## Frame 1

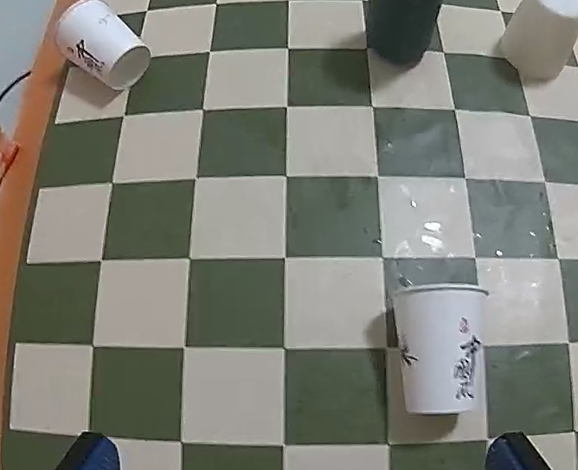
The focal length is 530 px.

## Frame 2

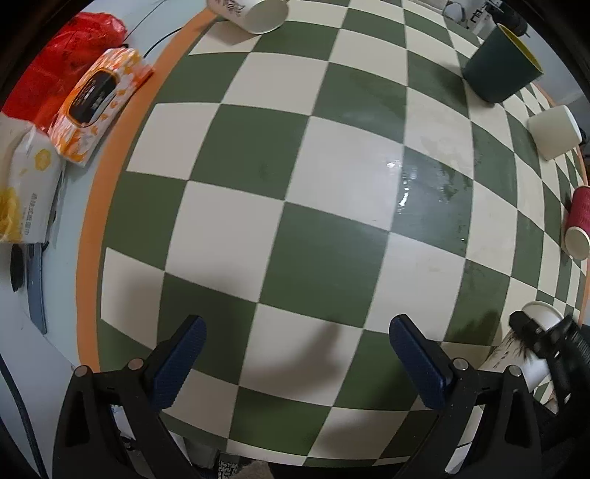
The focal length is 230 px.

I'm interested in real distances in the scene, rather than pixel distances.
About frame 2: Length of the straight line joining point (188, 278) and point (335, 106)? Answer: That's roughly 0.186 meters.
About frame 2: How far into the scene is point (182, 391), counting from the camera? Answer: The depth is 0.161 meters.
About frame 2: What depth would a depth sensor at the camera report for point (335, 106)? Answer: Roughly 0.163 meters.
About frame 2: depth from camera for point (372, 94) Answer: Looks like 0.163 meters.
